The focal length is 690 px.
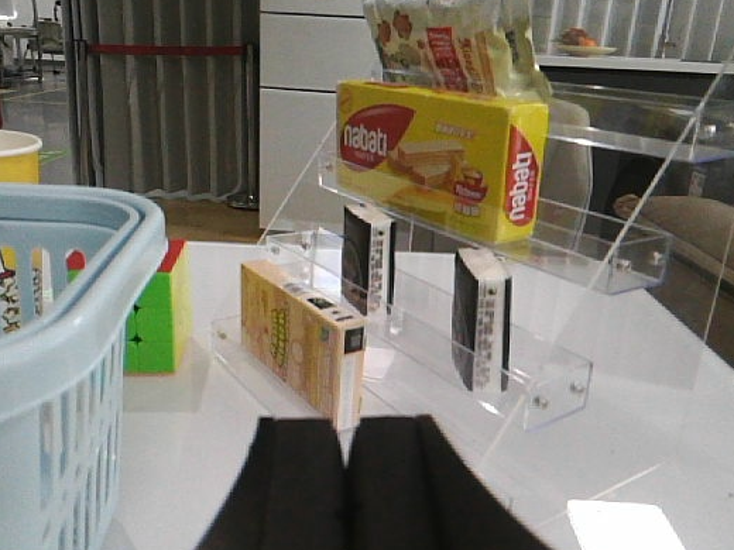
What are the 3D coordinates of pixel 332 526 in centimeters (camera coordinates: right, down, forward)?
(-0.4, 3.1, 8.5)

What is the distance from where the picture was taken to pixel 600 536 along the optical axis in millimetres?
424

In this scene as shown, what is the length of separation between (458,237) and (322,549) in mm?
429

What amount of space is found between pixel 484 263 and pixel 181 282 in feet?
0.947

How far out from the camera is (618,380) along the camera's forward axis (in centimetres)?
62.1

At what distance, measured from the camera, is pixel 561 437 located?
524 millimetres

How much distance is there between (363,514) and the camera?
8.9 cm

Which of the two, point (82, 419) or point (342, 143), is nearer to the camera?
point (82, 419)

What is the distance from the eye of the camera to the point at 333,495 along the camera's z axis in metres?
0.091

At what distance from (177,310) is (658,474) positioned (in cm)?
38.3

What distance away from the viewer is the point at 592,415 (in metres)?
0.558

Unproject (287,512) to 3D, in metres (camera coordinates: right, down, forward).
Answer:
(-0.010, 0.030, 0.086)

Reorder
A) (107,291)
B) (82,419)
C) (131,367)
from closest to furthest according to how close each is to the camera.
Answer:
(107,291) < (82,419) < (131,367)

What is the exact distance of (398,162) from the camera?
0.537 metres

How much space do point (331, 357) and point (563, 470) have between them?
0.177m

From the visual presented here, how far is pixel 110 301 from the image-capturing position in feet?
0.828

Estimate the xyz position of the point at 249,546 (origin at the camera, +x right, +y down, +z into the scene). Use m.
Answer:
(-0.014, 0.031, 0.080)

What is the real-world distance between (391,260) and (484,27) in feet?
0.569

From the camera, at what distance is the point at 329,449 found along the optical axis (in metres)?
0.102

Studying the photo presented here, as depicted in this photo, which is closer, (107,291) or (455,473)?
(455,473)

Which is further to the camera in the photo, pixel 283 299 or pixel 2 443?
pixel 283 299

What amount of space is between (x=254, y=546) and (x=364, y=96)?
0.508 meters

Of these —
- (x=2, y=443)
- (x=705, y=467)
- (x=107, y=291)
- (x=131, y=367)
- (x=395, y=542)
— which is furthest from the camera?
(x=131, y=367)
